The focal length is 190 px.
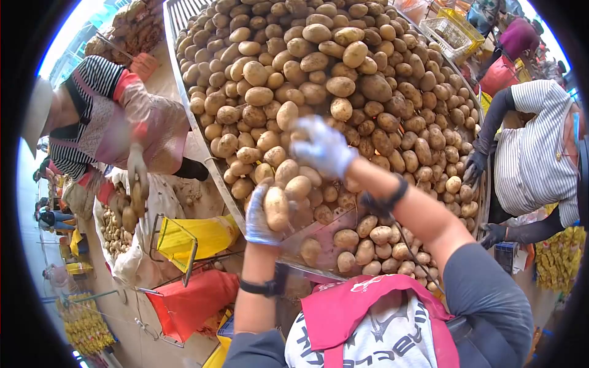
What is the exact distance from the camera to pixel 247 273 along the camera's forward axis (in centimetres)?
31.0

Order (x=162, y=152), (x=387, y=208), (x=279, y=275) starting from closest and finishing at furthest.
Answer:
(x=387, y=208)
(x=279, y=275)
(x=162, y=152)

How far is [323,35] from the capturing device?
0.35 metres

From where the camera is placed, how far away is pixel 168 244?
68.8 centimetres

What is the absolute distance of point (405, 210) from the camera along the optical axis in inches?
10.94

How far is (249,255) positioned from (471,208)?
655mm

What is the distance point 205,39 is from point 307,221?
754 mm

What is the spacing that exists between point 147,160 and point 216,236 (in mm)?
543

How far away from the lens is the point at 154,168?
2.420 feet

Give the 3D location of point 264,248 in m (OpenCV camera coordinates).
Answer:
(-0.076, 0.118, 0.327)

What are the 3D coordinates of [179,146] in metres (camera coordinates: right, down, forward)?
(-0.737, -0.216, 0.905)

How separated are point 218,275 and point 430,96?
5.364ft

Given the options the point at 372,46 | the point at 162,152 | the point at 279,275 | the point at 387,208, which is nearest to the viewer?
the point at 387,208

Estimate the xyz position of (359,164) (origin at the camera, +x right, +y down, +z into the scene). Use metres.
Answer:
(0.085, -0.030, 0.287)

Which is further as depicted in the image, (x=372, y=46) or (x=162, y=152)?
(x=162, y=152)

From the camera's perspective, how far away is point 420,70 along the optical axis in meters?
0.44

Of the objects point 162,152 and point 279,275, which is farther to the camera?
point 162,152

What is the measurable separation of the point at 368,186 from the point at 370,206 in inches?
2.05

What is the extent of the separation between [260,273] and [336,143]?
266 millimetres

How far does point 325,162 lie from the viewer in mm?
295

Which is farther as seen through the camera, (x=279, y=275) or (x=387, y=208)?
(x=279, y=275)

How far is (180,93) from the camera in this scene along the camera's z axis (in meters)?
0.52

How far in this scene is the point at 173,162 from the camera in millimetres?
877
